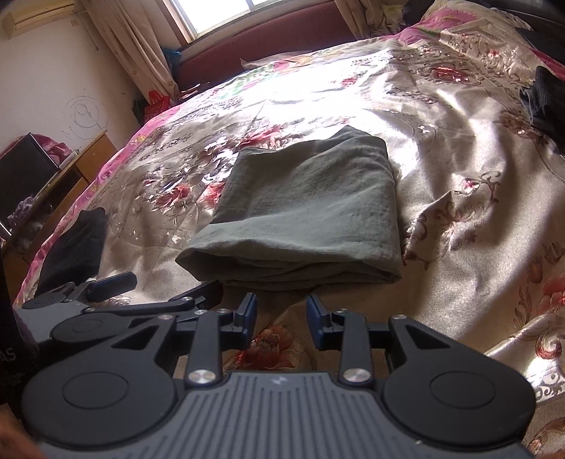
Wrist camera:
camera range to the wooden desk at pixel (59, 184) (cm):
117.2
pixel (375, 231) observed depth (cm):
18.3
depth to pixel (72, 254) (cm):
43.9
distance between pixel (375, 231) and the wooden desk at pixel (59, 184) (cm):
176.4
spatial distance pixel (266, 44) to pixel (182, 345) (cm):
233.5
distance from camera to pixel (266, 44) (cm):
174.3
